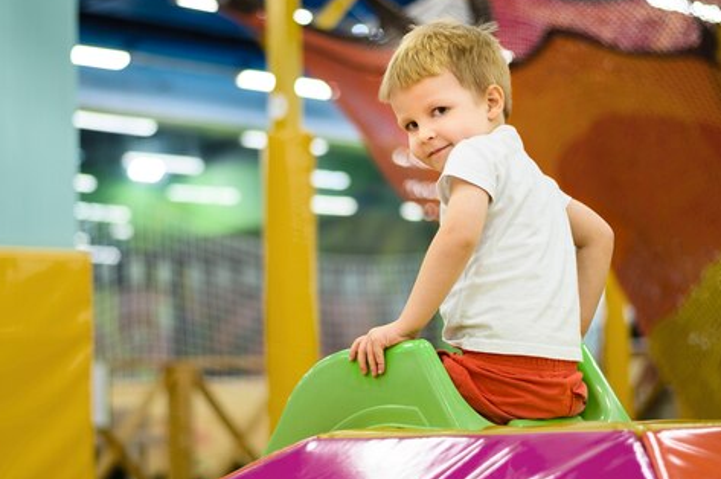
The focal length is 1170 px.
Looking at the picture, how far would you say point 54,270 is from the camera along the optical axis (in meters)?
3.63

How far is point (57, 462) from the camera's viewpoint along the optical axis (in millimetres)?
3594

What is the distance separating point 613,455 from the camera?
1132 millimetres

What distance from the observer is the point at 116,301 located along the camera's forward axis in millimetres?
9609

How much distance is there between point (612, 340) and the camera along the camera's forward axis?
469 centimetres

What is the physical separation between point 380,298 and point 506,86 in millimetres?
10006

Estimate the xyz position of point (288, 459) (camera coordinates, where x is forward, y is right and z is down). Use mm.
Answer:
(1459, -90, 275)

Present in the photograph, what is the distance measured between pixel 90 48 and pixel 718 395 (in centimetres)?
696

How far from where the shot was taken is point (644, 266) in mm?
3178

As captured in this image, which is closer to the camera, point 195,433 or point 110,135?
point 195,433

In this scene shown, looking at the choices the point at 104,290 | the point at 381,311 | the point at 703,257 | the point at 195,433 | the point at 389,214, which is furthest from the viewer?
the point at 389,214

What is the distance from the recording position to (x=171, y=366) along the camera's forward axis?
5.63 metres

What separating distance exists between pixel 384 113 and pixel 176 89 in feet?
22.8

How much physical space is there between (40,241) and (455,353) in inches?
94.7

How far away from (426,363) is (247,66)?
8718mm

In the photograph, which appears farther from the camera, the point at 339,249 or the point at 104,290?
the point at 339,249

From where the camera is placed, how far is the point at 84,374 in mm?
3693

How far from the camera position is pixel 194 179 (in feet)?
38.8

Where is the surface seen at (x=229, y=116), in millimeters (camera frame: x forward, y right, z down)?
(11080, -1250, -1170)

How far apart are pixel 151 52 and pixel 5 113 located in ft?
18.9

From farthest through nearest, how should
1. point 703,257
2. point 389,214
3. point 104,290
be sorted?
point 389,214 → point 104,290 → point 703,257

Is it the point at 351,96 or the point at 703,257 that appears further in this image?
the point at 351,96

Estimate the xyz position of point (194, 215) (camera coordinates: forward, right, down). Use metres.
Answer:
(11.81, -1.69, -0.24)
